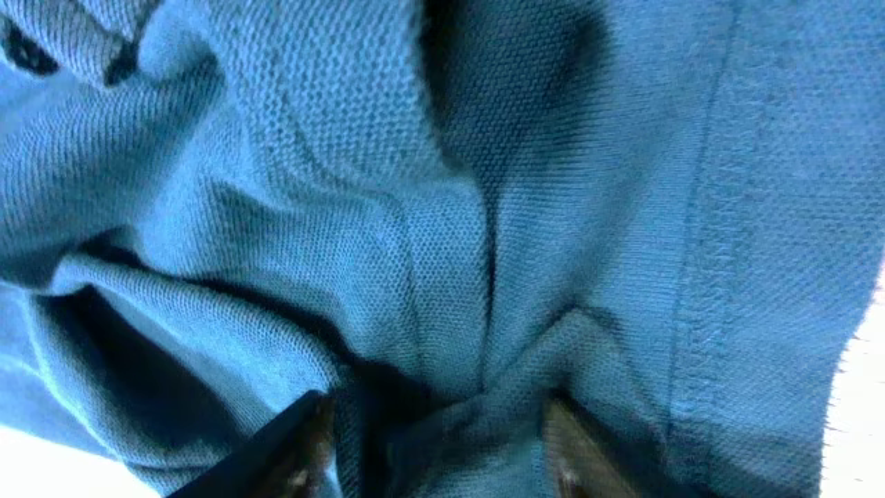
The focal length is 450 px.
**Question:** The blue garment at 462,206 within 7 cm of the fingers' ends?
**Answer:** Yes.

